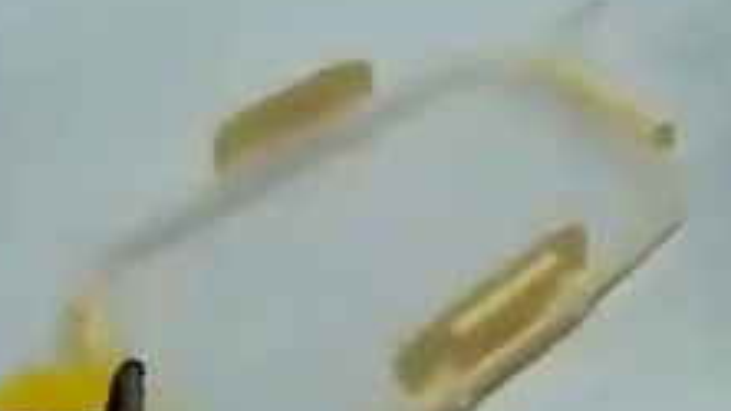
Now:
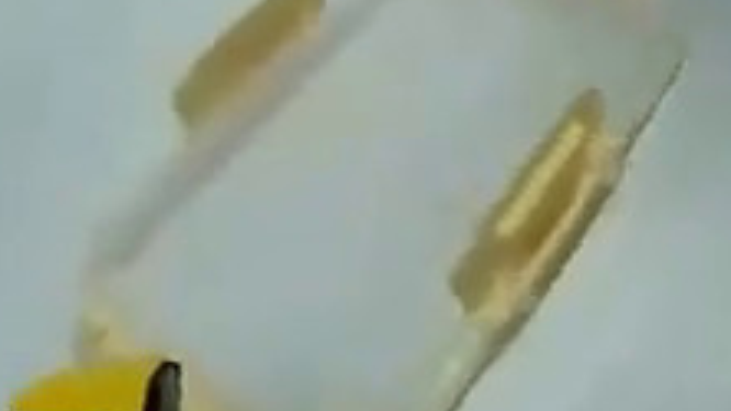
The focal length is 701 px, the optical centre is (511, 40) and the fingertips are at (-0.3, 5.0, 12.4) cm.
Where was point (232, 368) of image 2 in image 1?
[185, 382]
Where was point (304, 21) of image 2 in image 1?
[346, 101]
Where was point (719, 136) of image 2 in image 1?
[699, 291]
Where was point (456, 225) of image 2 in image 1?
[417, 311]
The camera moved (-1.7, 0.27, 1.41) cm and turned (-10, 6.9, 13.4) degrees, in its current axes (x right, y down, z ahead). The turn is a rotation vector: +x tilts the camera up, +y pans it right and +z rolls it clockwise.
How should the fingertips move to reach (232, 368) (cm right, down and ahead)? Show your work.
Match in image 1: (185, 382)
Lens distortion: significant, but it mostly cancels in the depth
Without the rotation = (185, 382) rotated by (10, -6.9, -13.4) degrees = (182, 329)
Shift in x = 182 − 232 = -50 px
Pixels from centre = 182 − 511 = -329 px
Depth = (focal length × move right − pixels from centre × move ahead) ÷ shift = (701 × (-1.7) − (-329) × 1.41) ÷ (-50) = (-1191.7 − (-463.89)) ÷ (-50) = -727.81 ÷ (-50) = 14.6 cm
Right of the camera ≈ -6.7 cm
Down from the camera ≈ 8.0 cm
Offset = (right, down, depth) − fingertips = (-6.7, 8.0, 14.6) − (-0.3, 5.0, 12.4) = (-6.4, 3.0, 2.2) cm
Would closing now pinch that exact spot? no
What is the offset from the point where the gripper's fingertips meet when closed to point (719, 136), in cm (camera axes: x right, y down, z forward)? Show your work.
Match in image 1: (699, 291)
Lens distortion: too large to triangulate
Depth by eye ≈ 18.6 cm
Right of the camera ≈ 5.8 cm
Down from the camera ≈ 2.6 cm
Offset = (right, down, depth) − fingertips = (5.8, 2.6, 18.6) − (-0.3, 5.0, 12.4) = (6.1, -2.4, 6.2) cm
Would closing now pinch that exact spot? no
